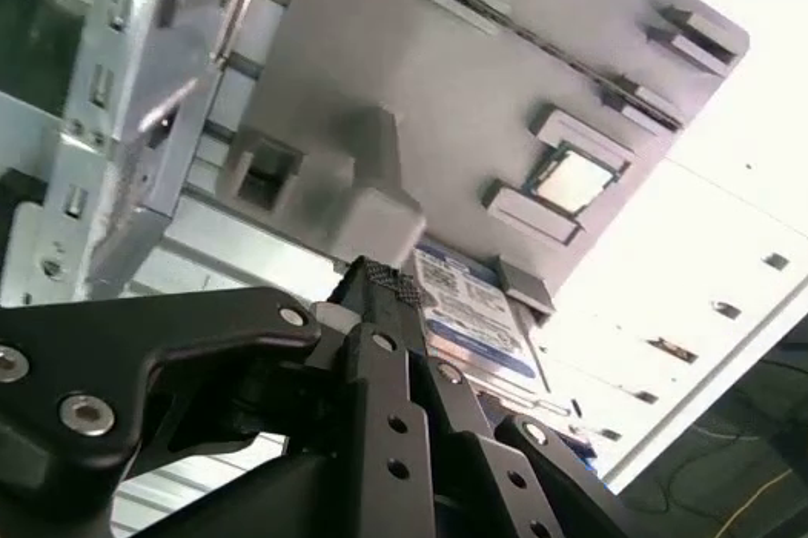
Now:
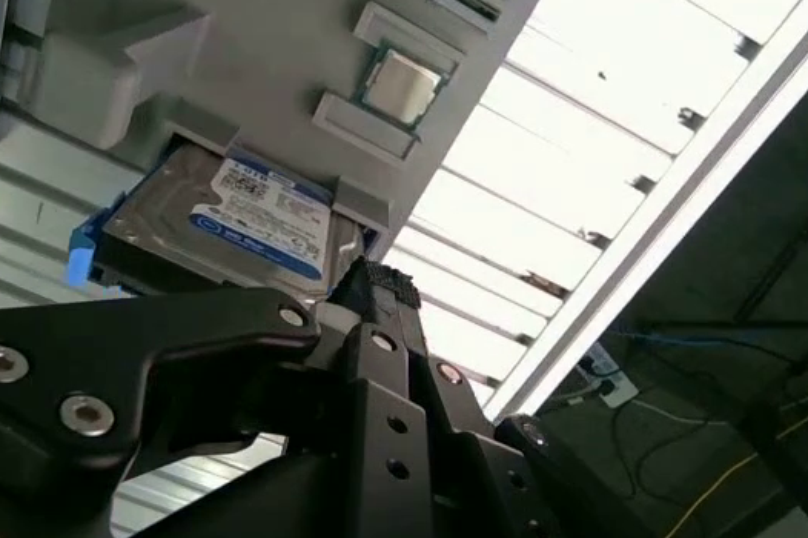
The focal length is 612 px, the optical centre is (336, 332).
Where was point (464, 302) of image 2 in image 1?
[596, 364]
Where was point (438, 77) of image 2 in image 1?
[610, 175]
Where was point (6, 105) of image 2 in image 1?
[190, 189]
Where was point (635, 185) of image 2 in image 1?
[768, 261]
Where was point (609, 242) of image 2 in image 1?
[738, 312]
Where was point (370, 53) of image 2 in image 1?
[548, 152]
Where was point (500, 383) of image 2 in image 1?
[619, 436]
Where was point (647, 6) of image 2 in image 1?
[802, 110]
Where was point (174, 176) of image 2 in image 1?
hidden
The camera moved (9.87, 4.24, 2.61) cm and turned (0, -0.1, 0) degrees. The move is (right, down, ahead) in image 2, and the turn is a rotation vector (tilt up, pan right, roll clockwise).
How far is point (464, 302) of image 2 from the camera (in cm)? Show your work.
Same point in image 1: (596, 364)
Lens distortion: small
Without the rotation = (596, 364) rotated by (0, 0.1, 0) degrees = (597, 364)
Disparity in x = 597 - 464 = 133 px
Pixels from centre = 597 - 336 = 261 px
Depth = (focal length × move right - pixels from centre × move ahead) / disparity = (612 × 9.87 - 261 × 2.61) / 133 = (6040.44 - 681.21) / 133 = 5359.23 / 133 = 40.3 cm
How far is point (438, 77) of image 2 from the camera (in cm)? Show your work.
Same point in image 1: (610, 175)
Lens distortion: small
Without the rotation = (610, 175) rotated by (0, 0.1, 0) degrees = (611, 175)
Disparity in x = 611 - 438 = 173 px
Pixels from centre = 611 - 336 = 275 px
Depth = (focal length × move right - pixels from centre × move ahead) / disparity = (612 × 9.87 - 275 × 2.61) / 173 = (6040.44 - 717.75) / 173 = 5322.69 / 173 = 30.8 cm
